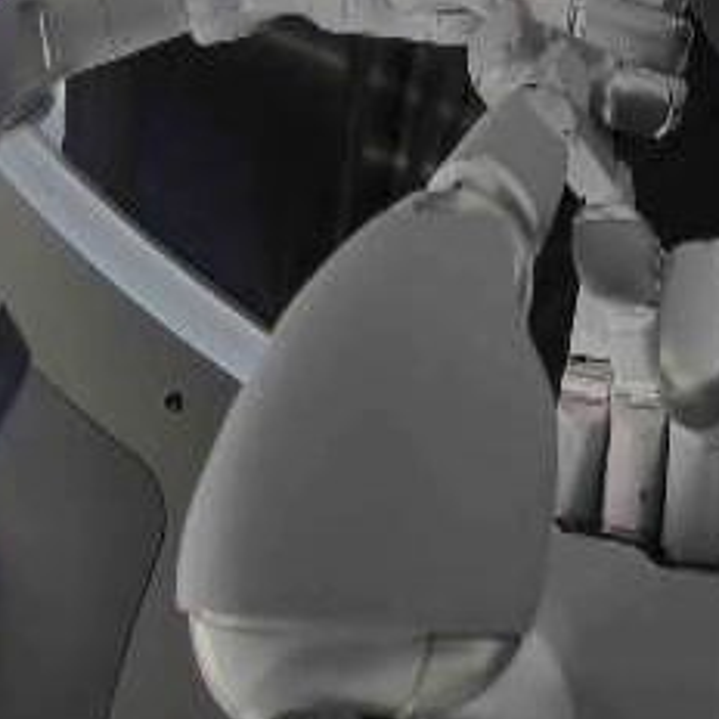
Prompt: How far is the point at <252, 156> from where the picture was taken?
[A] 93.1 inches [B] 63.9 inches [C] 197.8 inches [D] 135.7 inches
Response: B

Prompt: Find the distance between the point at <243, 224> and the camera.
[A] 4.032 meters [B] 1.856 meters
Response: B

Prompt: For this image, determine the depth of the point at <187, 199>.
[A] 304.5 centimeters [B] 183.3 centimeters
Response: B

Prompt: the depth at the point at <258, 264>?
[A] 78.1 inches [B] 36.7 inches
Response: A

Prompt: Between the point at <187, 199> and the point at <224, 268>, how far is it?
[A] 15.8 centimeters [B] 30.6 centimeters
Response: B

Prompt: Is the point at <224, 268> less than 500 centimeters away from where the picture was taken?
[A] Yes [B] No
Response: A

